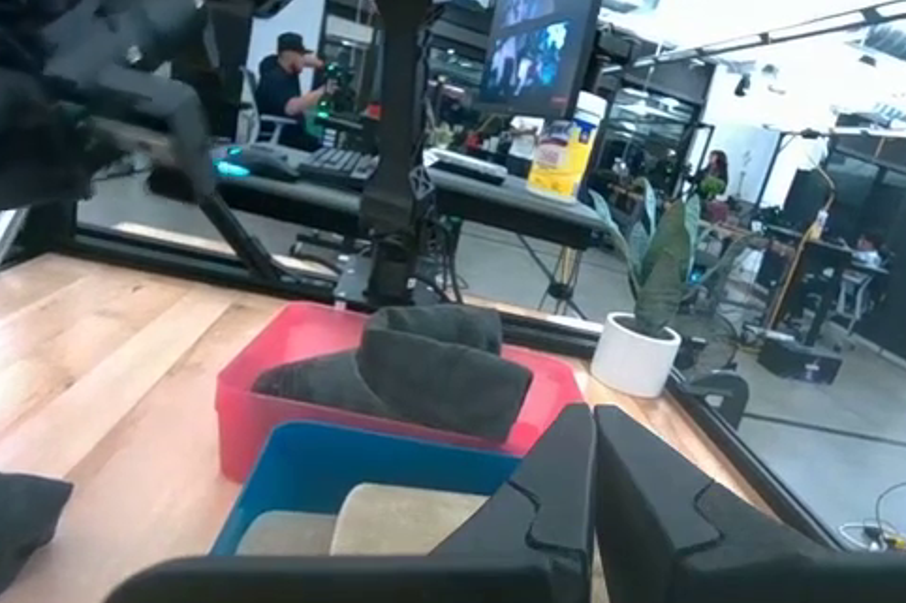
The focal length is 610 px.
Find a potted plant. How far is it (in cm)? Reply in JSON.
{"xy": [641, 342], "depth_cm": 71.4}
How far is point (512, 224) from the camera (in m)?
1.089
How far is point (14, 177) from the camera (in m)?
0.244
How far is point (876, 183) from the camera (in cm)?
417.0
